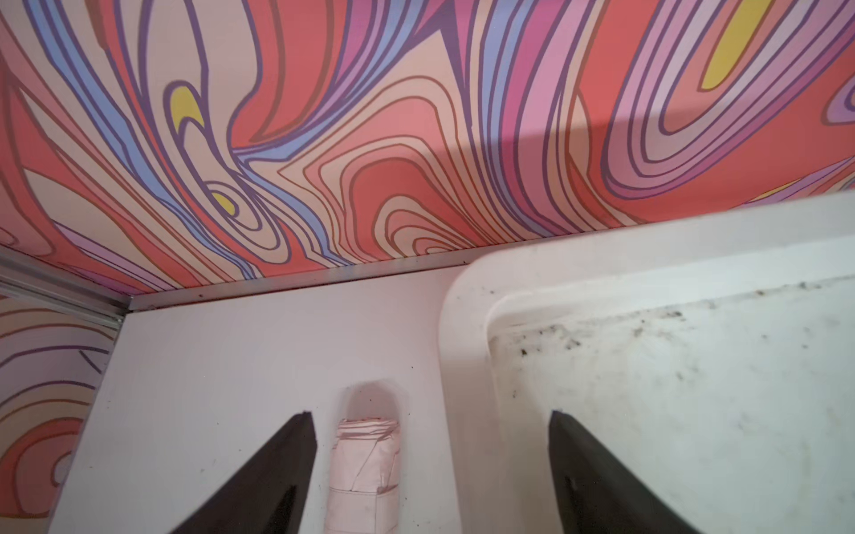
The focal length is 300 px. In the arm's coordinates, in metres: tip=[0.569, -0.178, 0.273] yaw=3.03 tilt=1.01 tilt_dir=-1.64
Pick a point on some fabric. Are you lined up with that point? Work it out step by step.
Fabric: pixel (366, 451)
Where the gripper would land if it went straight down: (448, 445)
Offset right in the picture ~ -0.075 m
Offset up in the picture ~ -0.004 m
Picture right, in the arm's axes = (cos(yaw), sin(yaw)) = (cos(3.03), sin(3.03)) = (-0.994, 0.111)
Picture up, in the arm's axes = (-sin(yaw), cos(yaw)) = (-0.111, -0.994)
Move = offset right * picture right + offset up * picture up = -0.075 * (-0.994, 0.111) + (-0.004) * (-0.111, -0.994) = (0.075, -0.004) m
Target = tip + move = (0.569, -0.178) + (0.075, -0.004) = (0.644, -0.182) m
Length of the move = sqrt(0.075**2 + (-0.004)**2) = 0.075 m
Lined up (within 0.02 m)? 0.075 >= 0.02, so no
